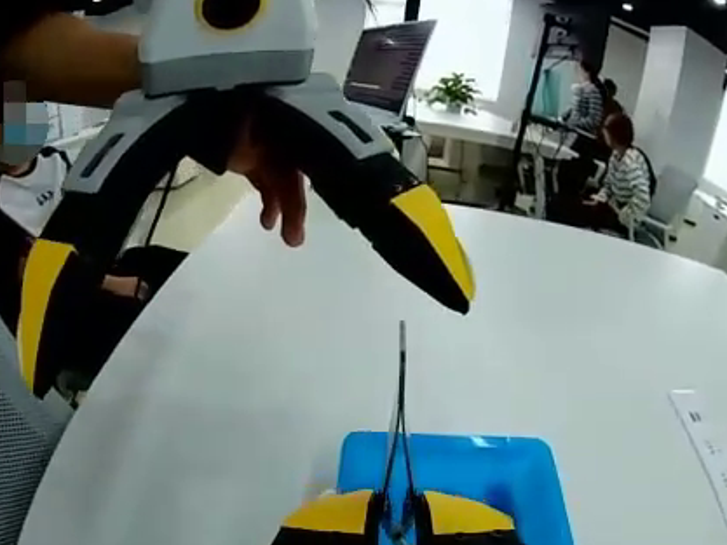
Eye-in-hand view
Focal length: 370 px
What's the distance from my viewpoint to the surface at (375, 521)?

about 0.083 m

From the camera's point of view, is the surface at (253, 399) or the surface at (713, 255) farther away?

the surface at (713, 255)

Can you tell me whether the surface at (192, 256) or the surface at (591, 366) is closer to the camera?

the surface at (591, 366)

